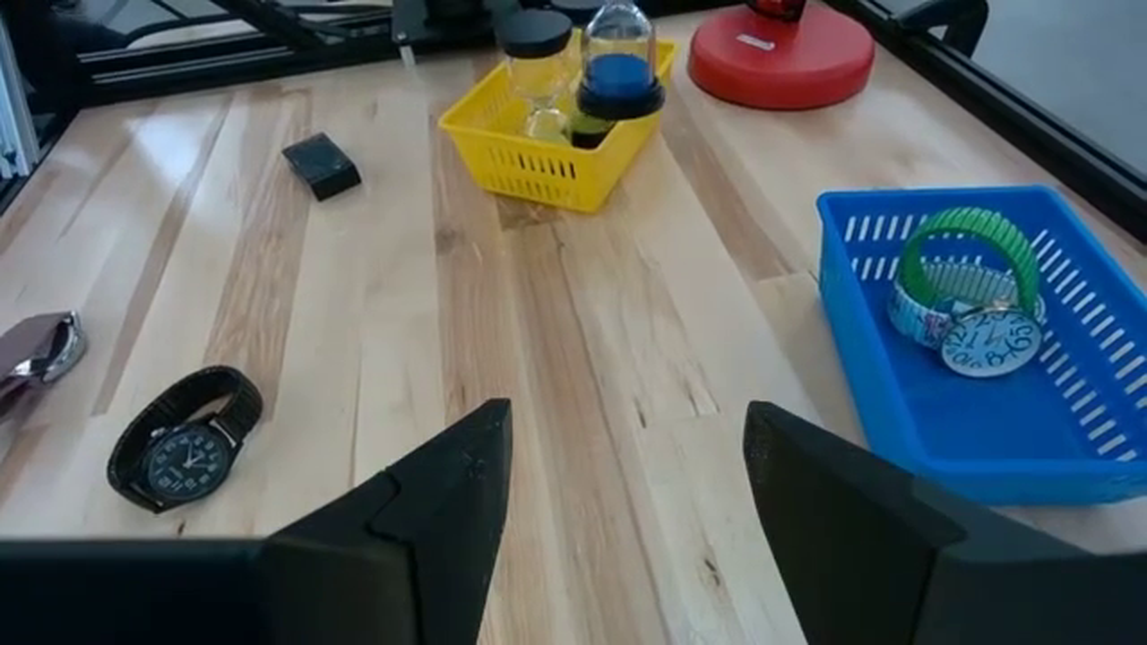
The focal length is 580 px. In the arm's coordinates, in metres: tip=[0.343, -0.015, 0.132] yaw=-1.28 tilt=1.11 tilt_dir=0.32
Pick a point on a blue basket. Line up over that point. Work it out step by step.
Blue basket: at (1029, 438)
Where the gripper would land: (631, 644)
Error right in the picture ≈ 0.180 m
Error up in the picture ≈ 0.077 m
Picture right, in the arm's axes = (cos(yaw), sin(yaw)) = (cos(-1.28), sin(-1.28)) = (0.287, -0.958)
Picture up, in the arm's axes = (-sin(yaw), cos(yaw)) = (0.958, 0.287)
Move = error right × picture right + error up × picture up = 0.180 × (0.287, -0.958) + 0.077 × (0.958, 0.287) = (0.125, -0.150) m
Target = tip + move = (0.343, -0.015) + (0.125, -0.150) = (0.468, -0.165) m
Length of the move = √(0.125² + (-0.150)²) = 0.195 m
Lined up already (within 0.02 m)? 0.195 ≥ 0.02, so no
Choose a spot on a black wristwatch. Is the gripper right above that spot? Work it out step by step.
Black wristwatch: at (176, 450)
Where the gripper would land: (631, 644)
Error right in the picture ≈ -0.194 m
Error up in the picture ≈ 0.072 m
Picture right, in the arm's axes = (cos(yaw), sin(yaw)) = (cos(-1.28), sin(-1.28)) = (0.287, -0.958)
Picture up, in the arm's axes = (-sin(yaw), cos(yaw)) = (0.958, 0.287)
Move = error right × picture right + error up × picture up = -0.194 × (0.287, -0.958) + 0.072 × (0.958, 0.287) = (0.013, 0.207) m
Target = tip + move = (0.343, -0.015) + (0.013, 0.207) = (0.356, 0.192) m
Length of the move = √(0.013² + 0.207²) = 0.207 m
Lined up (within 0.02 m)? 0.207 ≥ 0.02, so no
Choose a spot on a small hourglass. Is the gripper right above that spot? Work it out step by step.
Small hourglass: at (534, 29)
Where the gripper would land: (631, 644)
Error right in the picture ≈ -0.038 m
Error up in the picture ≈ 0.303 m
Picture right, in the arm's axes = (cos(yaw), sin(yaw)) = (cos(-1.28), sin(-1.28)) = (0.287, -0.958)
Picture up, in the arm's axes = (-sin(yaw), cos(yaw)) = (0.958, 0.287)
Move = error right × picture right + error up × picture up = -0.038 × (0.287, -0.958) + 0.303 × (0.958, 0.287) = (0.279, 0.123) m
Target = tip + move = (0.343, -0.015) + (0.279, 0.123) = (0.622, 0.108) m
Length of the move = √(0.279² + 0.123²) = 0.305 m
Lined up (within 0.02 m)? 0.305 ≥ 0.02, so no
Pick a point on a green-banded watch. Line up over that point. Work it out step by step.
Green-banded watch: at (965, 307)
Where the gripper would land: (631, 644)
Error right in the picture ≈ 0.167 m
Error up in the picture ≈ 0.134 m
Picture right, in the arm's axes = (cos(yaw), sin(yaw)) = (cos(-1.28), sin(-1.28)) = (0.287, -0.958)
Picture up, in the arm's axes = (-sin(yaw), cos(yaw)) = (0.958, 0.287)
Move = error right × picture right + error up × picture up = 0.167 × (0.287, -0.958) + 0.134 × (0.958, 0.287) = (0.176, -0.122) m
Target = tip + move = (0.343, -0.015) + (0.176, -0.122) = (0.519, -0.137) m
Length of the move = √(0.176² + (-0.122)²) = 0.214 m
Lined up already (within 0.02 m)? 0.214 ≥ 0.02, so no
